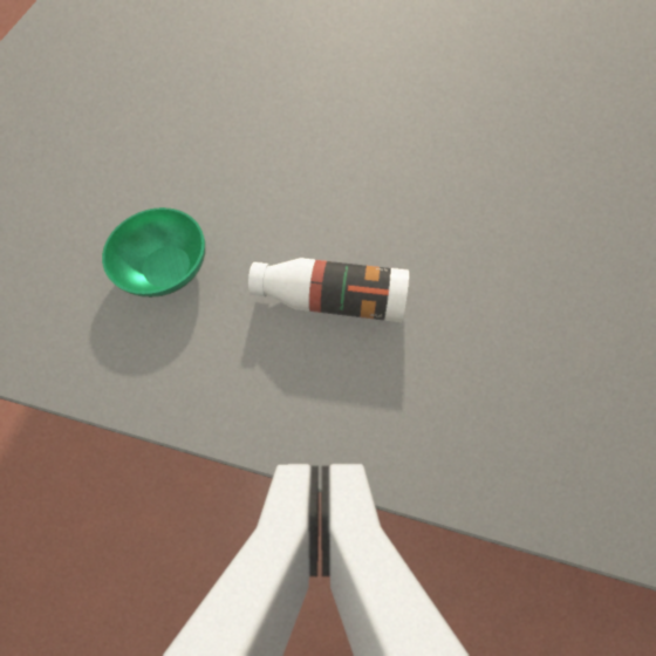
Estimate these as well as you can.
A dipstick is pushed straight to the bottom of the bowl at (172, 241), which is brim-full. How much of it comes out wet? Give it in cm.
3.1
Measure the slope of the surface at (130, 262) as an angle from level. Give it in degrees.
42
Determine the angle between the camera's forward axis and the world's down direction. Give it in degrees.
24
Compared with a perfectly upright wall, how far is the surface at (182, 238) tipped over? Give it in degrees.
49
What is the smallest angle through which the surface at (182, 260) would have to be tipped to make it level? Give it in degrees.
1
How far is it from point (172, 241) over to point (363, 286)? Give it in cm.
20.7
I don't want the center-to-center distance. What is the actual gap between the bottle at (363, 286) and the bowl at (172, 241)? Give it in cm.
4.9
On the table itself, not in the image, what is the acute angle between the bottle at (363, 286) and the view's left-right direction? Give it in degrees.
8
